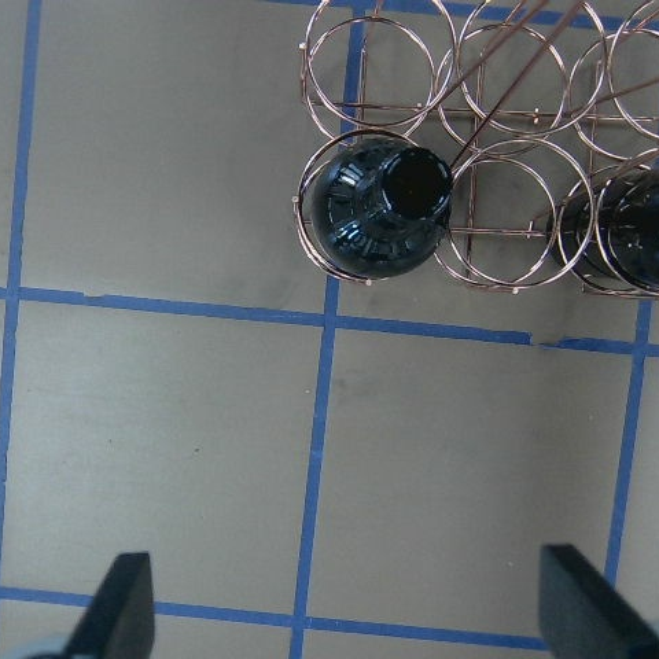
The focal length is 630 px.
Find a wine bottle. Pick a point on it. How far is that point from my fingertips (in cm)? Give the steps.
Where the fingertips would meet: pixel (342, 564), depth ≈ 16.0 cm
Wine bottle: pixel (380, 195), depth ≈ 23.0 cm
Forward = object depth − fingertip depth = 23.0 − 16.0 = 7.0 cm
Right of the fingertips ≈ 1.9 cm
Down from the fingertips ≈ -10.7 cm
Distance = √(forward² + right² + down²) = √(7.0² + 1.9² + (-10.7)²) = 12.9 cm
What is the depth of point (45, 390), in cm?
49.4
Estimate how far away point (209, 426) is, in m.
0.49
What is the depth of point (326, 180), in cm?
32.6
